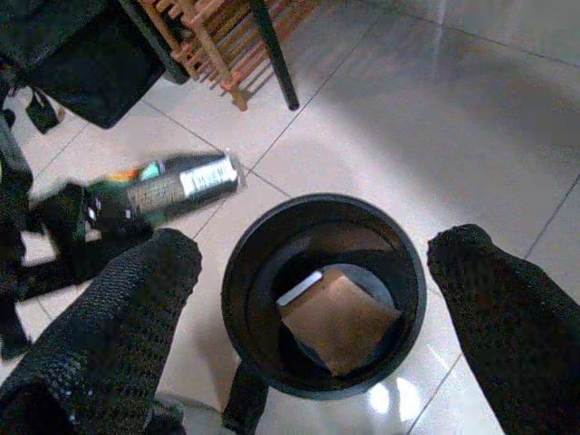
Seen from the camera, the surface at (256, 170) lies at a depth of 81 cm.
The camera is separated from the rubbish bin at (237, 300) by 50 cm.
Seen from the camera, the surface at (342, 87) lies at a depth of 84 cm.
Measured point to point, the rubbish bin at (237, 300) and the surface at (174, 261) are 43 cm apart.
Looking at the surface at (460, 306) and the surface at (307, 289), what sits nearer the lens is the surface at (460, 306).
